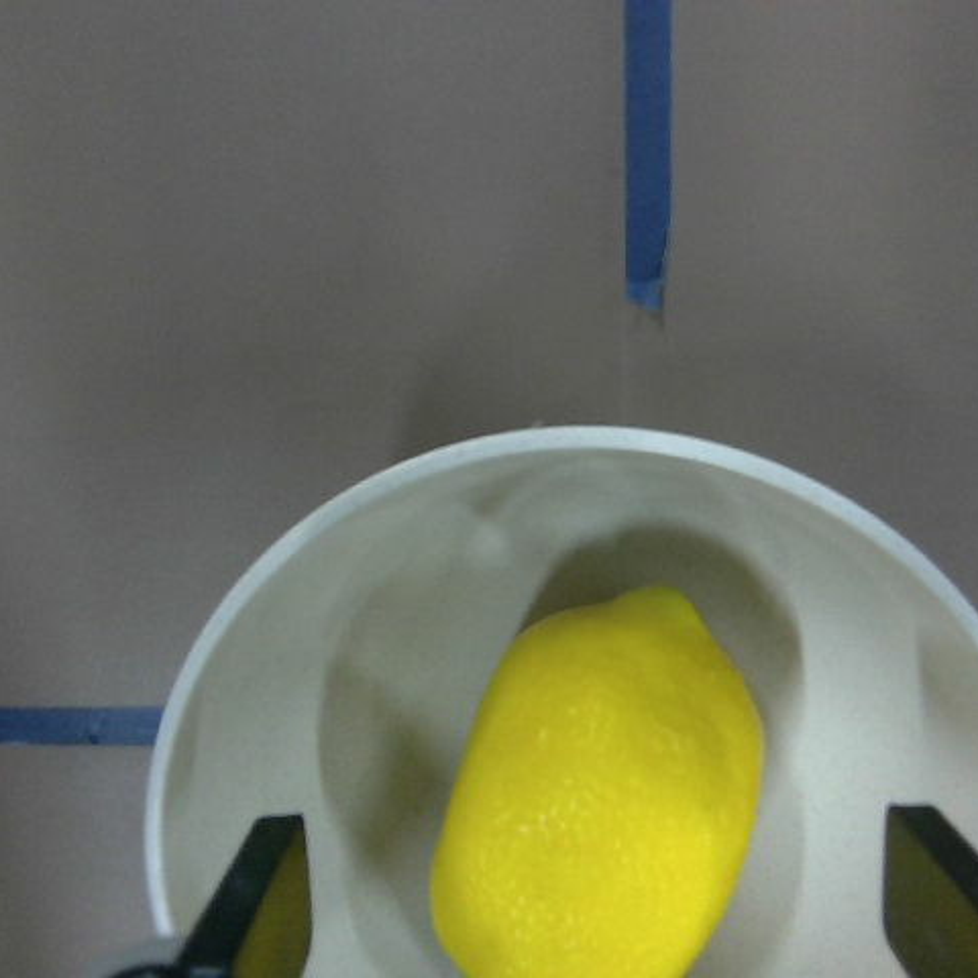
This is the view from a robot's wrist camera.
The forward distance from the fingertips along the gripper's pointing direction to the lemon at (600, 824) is 6 mm.
